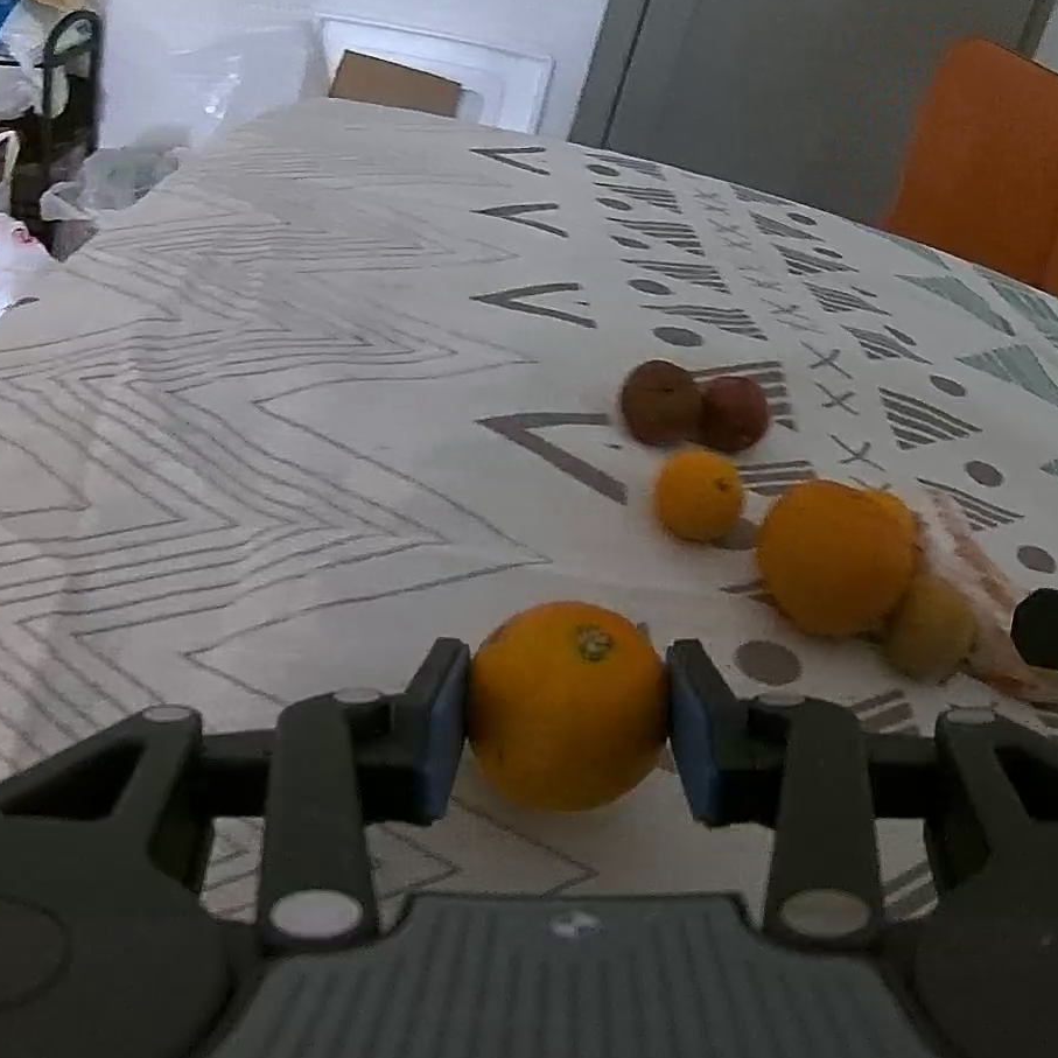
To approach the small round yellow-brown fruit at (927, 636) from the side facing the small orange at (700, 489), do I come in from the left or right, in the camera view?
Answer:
left
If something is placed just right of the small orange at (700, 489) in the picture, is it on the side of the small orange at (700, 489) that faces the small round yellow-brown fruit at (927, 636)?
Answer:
yes
